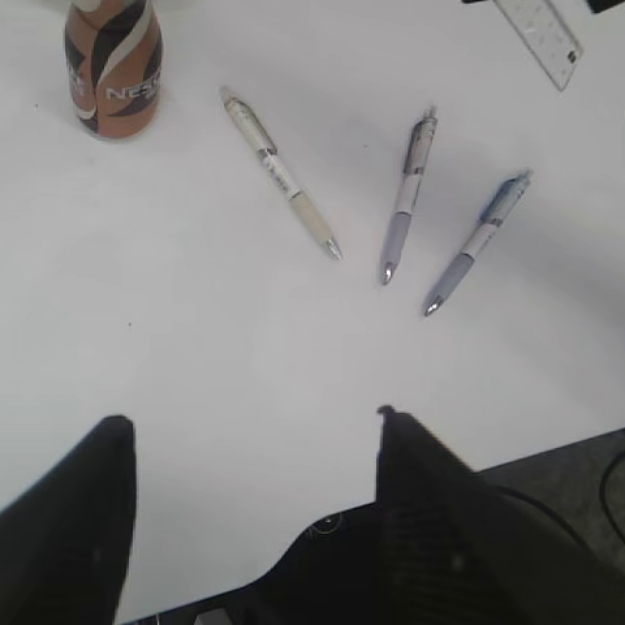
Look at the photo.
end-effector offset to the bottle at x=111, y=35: 0.076 m left, 0.076 m up and 0.266 m forward
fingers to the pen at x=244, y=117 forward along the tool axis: 0.369 m
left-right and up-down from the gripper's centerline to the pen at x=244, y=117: 0.007 m left and 0.024 m up
